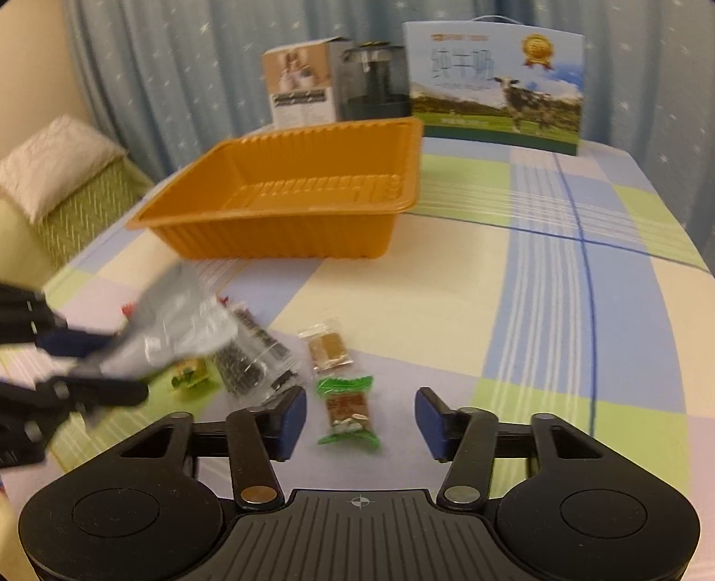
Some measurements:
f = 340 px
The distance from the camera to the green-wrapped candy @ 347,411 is 7 in.
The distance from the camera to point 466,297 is 9 in.
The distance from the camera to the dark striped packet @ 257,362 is 8 in.
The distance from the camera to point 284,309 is 10 in.
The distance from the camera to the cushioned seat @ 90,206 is 34 in.
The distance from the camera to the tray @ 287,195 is 16 in.
